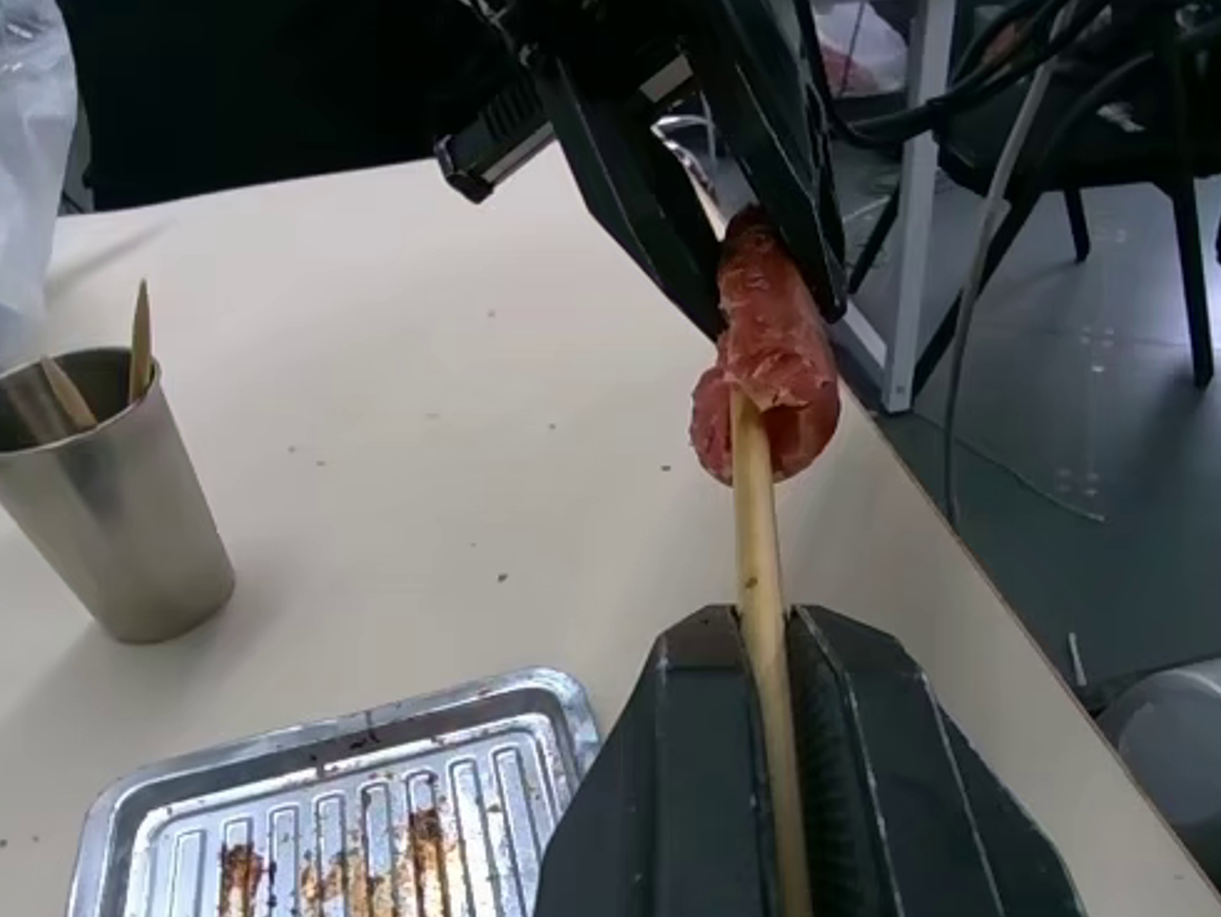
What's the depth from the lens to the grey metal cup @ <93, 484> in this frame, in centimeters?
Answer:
Around 30.0cm.
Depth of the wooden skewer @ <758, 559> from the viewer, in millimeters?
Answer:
103mm.
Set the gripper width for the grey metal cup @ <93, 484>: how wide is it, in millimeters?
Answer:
About 56mm, judging by the image.
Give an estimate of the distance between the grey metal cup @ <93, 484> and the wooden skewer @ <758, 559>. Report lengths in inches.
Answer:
10.7in or so.
